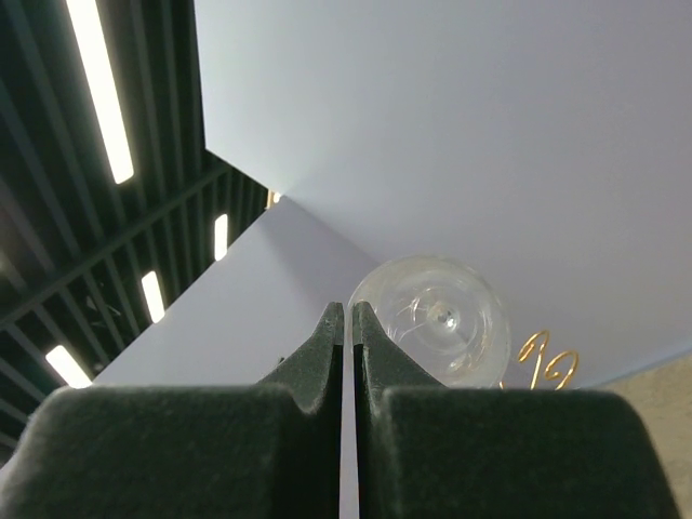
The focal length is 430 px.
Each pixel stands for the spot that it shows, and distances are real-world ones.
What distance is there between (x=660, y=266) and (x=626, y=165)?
20.3 cm

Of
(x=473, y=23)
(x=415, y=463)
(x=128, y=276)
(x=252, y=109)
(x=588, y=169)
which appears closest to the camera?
(x=415, y=463)

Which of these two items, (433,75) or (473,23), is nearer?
(473,23)

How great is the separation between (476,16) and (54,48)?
1.73 meters

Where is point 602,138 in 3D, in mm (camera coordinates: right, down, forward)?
(382, -193, 642)

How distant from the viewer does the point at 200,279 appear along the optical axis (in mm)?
1044

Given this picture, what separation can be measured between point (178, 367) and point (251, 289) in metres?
0.24

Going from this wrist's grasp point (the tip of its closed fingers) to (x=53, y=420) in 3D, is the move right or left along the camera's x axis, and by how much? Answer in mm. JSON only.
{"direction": "left", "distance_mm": 23}

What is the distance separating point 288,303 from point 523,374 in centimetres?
63.7

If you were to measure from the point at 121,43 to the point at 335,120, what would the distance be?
4.867ft

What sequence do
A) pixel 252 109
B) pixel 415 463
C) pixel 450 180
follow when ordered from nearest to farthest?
pixel 415 463 → pixel 450 180 → pixel 252 109

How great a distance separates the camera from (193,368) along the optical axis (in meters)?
0.95

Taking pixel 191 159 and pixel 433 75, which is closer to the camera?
pixel 433 75

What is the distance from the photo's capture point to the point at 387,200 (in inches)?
39.06

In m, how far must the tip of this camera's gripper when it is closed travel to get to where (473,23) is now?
0.64

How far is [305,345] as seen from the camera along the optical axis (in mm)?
103

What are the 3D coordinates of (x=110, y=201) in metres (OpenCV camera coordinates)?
(-1.340, -0.351, 2.327)

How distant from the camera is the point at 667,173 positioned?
62.3cm

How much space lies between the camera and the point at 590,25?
556 millimetres

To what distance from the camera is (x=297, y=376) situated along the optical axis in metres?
0.08

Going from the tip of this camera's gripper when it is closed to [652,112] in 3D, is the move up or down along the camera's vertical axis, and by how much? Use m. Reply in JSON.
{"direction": "up", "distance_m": 0.228}

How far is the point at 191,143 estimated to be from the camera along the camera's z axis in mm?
2609

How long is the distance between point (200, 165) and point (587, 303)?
8.393 ft

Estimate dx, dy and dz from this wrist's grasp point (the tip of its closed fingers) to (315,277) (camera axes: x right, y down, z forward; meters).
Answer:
(-0.098, 0.016, 0.956)

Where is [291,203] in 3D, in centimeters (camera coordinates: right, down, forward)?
(-17.4, -17.2, 119.4)

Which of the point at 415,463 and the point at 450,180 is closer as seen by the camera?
the point at 415,463

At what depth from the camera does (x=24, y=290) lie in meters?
2.17
